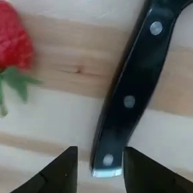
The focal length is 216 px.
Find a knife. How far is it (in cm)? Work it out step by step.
Position in the image: (134, 84)
Opposite edges: (115, 74), (153, 91)
Apparent span = sqrt((153 - 115)**2 + (91 - 74)**2) = 42 px
Physical span ~ 2.2 cm
Distance = focal length * physical span / apparent span = 216 * 2.2 / 42 = 11.3 cm
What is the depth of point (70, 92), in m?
0.125
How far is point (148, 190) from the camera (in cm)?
7.4
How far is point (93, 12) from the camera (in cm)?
11.0
